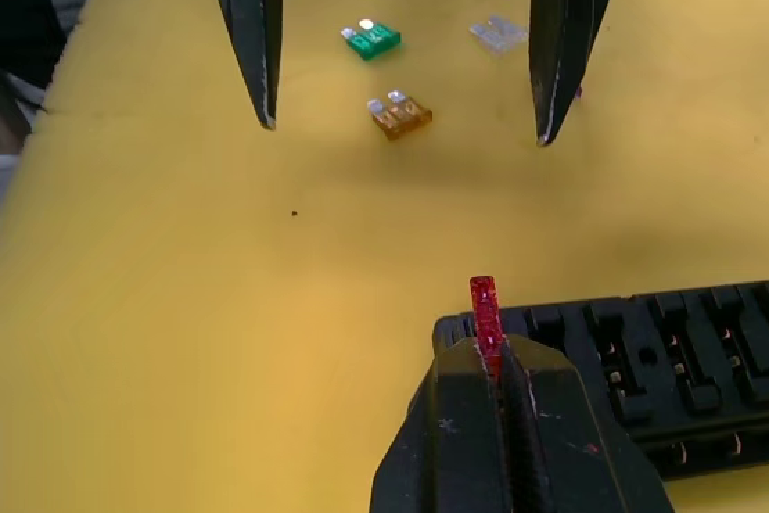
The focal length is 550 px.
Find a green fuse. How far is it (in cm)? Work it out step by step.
Location: (370, 39)
Edge pixels: (350, 47), (391, 28)
Span in pixels = √((391 - 350)² + (47 - 28)²) = 45 px
Real span ≈ 1.8 cm
Depth = focal length × real span / span in pixels = 550 × 1.8 / 45 = 22.0 cm
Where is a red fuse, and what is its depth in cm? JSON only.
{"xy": [482, 309], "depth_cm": 10.5}
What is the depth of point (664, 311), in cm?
13.8
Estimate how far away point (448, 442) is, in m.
0.065
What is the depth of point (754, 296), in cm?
14.3
